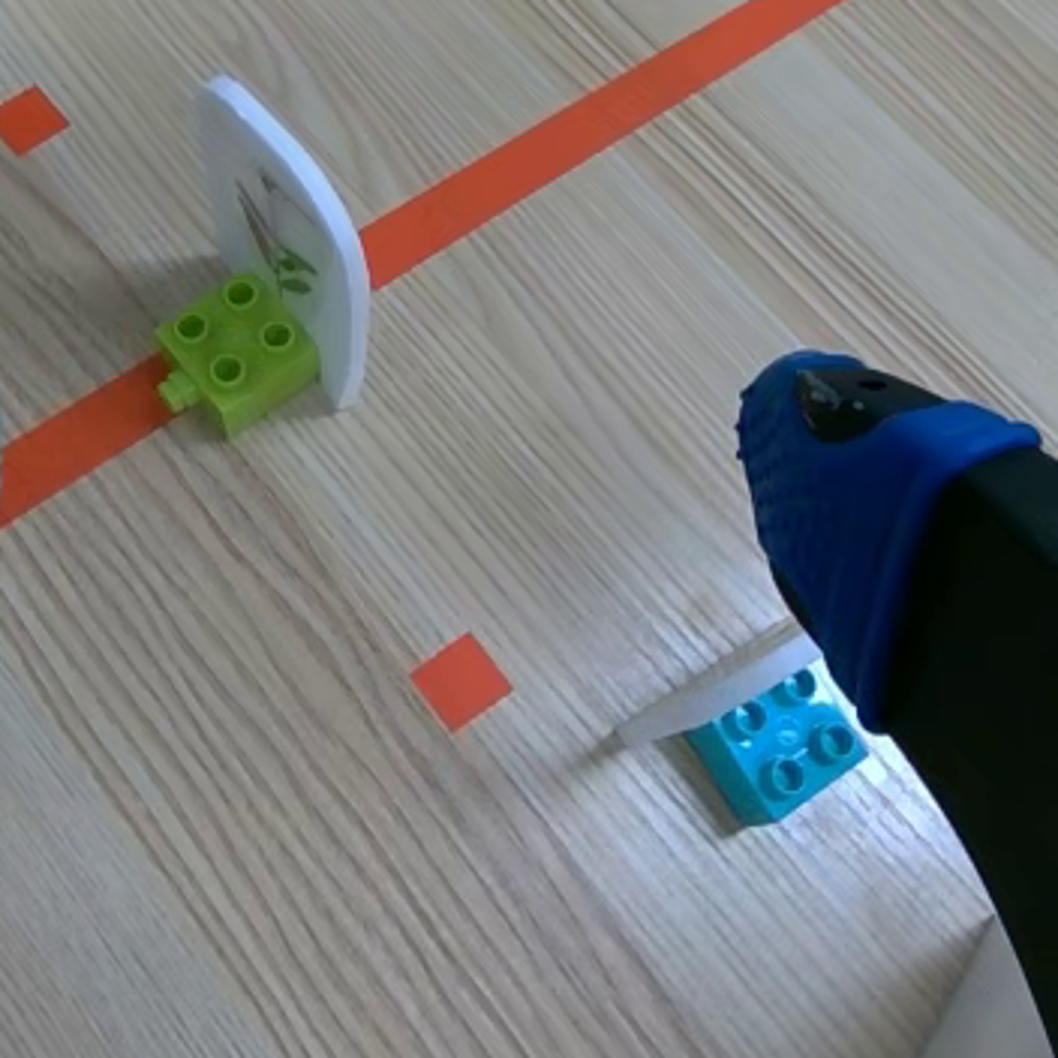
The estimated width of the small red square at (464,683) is 2.0 cm.
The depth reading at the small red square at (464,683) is 30.8 cm.
